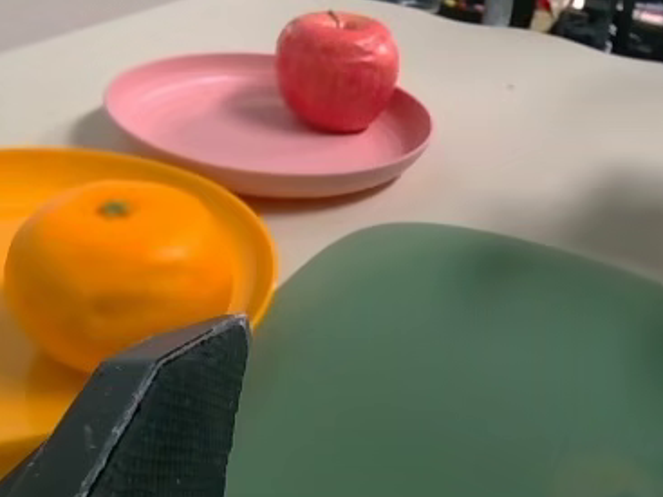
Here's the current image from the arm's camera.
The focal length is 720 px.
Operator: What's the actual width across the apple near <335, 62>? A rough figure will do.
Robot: ~8 cm.
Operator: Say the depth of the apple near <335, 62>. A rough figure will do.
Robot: ~43 cm.
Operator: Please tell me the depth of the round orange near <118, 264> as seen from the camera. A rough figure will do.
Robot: ~23 cm.
